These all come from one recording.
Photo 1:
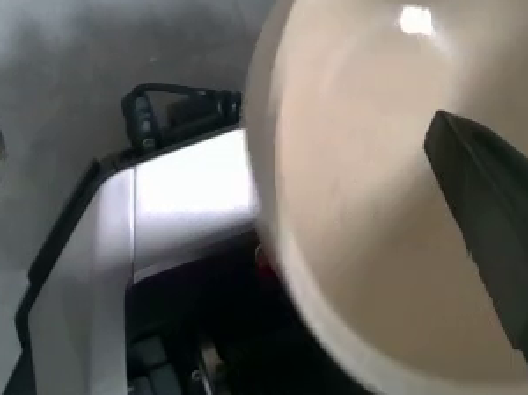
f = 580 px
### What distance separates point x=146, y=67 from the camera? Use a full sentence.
The depth of point x=146, y=67 is 67.4cm.

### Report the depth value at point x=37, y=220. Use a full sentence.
The distance between the lens and point x=37, y=220 is 68.5cm.

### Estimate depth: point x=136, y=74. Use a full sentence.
The range from the camera to point x=136, y=74 is 67.2cm.

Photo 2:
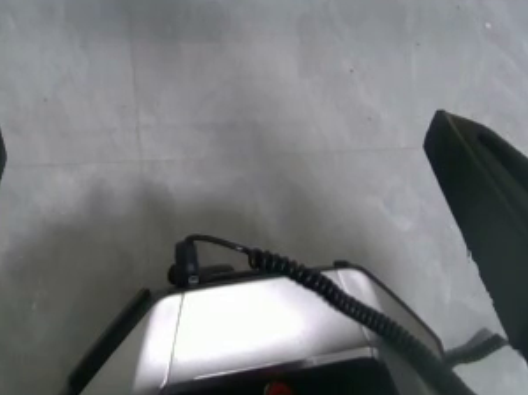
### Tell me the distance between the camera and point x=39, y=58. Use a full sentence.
In camera coordinates, point x=39, y=58 has a depth of 78.6cm.

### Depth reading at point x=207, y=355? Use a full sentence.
Point x=207, y=355 has a depth from the camera of 59.7cm.

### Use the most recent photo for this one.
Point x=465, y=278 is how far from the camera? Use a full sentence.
Point x=465, y=278 lies at roughly 103.1cm from the camera.

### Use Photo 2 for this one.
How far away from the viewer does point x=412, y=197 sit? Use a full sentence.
The z-distance from the camera to point x=412, y=197 is 100.9cm.

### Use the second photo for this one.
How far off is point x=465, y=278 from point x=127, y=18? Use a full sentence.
The distance of point x=127, y=18 from point x=465, y=278 is about 70.7cm.

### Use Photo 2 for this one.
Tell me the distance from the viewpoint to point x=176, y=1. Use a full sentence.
The scene depth at point x=176, y=1 is 88.3cm.

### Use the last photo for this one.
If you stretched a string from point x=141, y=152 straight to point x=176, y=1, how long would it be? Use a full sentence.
The actual distance between point x=141, y=152 and point x=176, y=1 is close to 25.6cm.

